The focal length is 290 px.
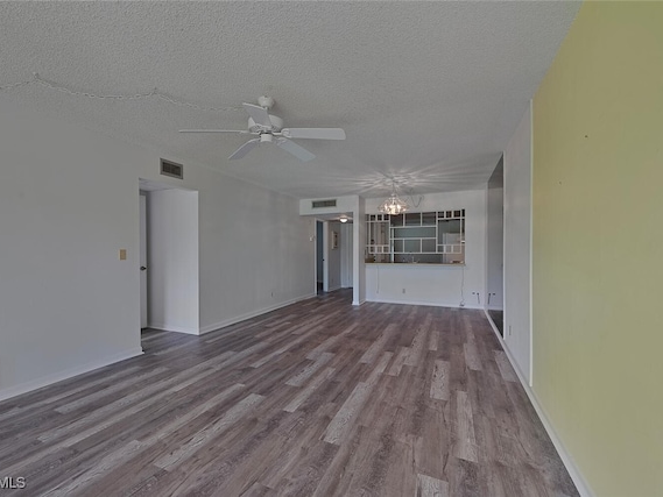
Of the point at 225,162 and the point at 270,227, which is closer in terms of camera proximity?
the point at 225,162

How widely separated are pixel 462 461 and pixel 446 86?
2.47 meters

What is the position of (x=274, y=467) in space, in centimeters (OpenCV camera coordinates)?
(-33, 123, 163)

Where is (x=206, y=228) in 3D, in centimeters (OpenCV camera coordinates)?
(-186, -29, 425)

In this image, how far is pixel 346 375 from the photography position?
2.85 meters

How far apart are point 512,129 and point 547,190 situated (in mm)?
1283

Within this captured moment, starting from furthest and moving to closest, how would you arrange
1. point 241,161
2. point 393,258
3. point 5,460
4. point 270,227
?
point 393,258 → point 270,227 → point 241,161 → point 5,460

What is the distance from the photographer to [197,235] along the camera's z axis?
4.10 meters

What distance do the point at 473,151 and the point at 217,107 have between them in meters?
3.02

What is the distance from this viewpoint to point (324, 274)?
8.31 metres

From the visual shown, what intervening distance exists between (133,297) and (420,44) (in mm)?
3657

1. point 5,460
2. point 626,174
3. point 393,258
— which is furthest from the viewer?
point 393,258

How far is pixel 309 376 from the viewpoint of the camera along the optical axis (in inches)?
111

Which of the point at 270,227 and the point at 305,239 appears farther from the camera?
the point at 305,239

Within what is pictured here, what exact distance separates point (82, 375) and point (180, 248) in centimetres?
194

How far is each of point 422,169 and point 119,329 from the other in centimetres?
445

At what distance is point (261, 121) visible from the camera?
7.20 feet

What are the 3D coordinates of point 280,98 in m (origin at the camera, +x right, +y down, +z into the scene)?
(-0.41, -1.19, 2.29)

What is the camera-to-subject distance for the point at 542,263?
2.18m

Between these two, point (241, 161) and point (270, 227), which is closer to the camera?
point (241, 161)

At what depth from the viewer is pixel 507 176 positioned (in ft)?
11.4

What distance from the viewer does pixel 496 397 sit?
8.04 feet

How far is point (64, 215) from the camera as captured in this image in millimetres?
2650
